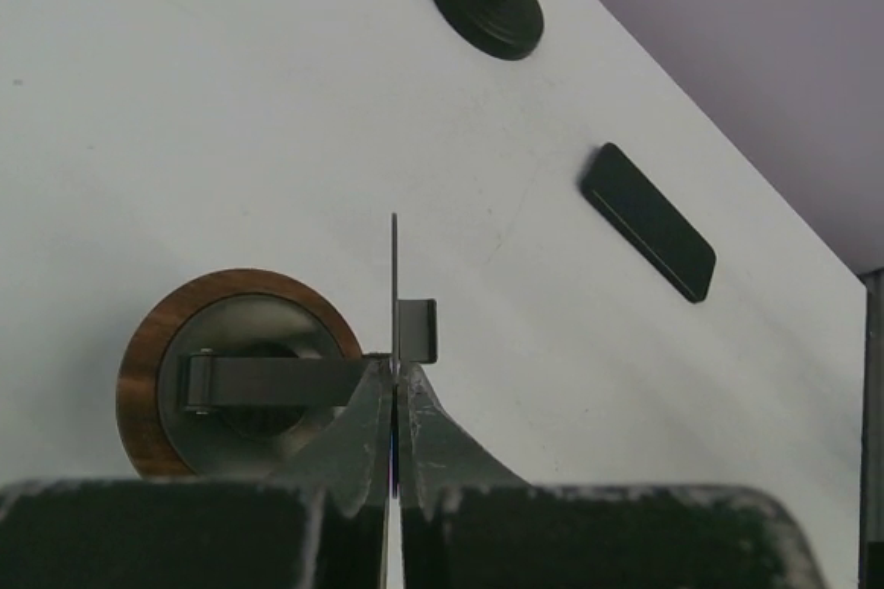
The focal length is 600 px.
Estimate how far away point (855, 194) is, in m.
0.69
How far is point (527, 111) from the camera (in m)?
0.48
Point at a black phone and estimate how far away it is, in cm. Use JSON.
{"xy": [615, 186], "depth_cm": 48.9}
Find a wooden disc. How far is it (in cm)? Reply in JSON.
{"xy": [148, 448], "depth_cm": 17.7}
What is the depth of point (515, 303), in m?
0.39
